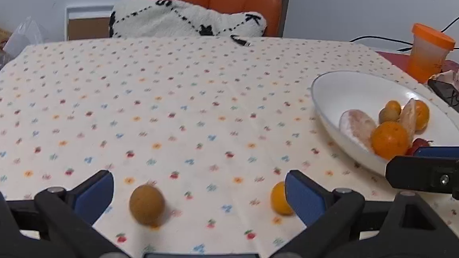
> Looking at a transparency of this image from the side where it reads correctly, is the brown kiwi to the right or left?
Left.
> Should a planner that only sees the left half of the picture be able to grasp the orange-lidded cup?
No.
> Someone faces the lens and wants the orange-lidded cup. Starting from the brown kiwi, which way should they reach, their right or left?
Left.
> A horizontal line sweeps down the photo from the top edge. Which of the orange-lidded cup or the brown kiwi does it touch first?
The orange-lidded cup.
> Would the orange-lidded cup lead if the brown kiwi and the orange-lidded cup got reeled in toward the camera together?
No.
